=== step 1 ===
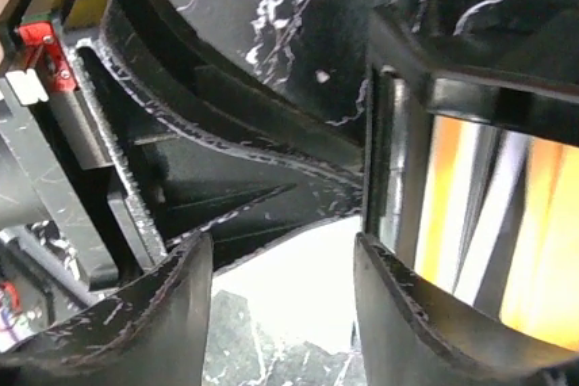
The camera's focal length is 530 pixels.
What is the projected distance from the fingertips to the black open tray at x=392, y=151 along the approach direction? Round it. The black open tray at x=392, y=151: 0.03 m.
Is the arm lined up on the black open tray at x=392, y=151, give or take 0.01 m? no
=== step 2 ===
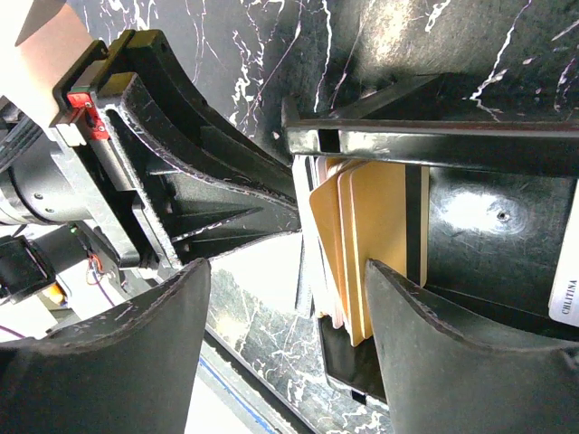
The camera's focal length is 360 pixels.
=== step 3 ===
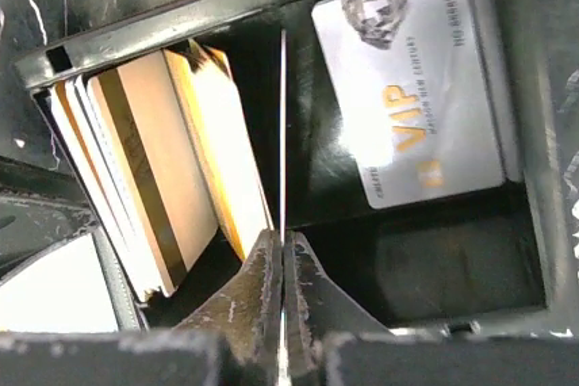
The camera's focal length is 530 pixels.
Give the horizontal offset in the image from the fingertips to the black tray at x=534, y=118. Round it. Something like 0.06 m to the right.
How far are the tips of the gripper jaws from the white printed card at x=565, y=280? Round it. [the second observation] 0.12 m in a straight line.
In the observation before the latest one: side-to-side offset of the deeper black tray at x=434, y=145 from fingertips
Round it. Estimate: 0.03 m to the right.
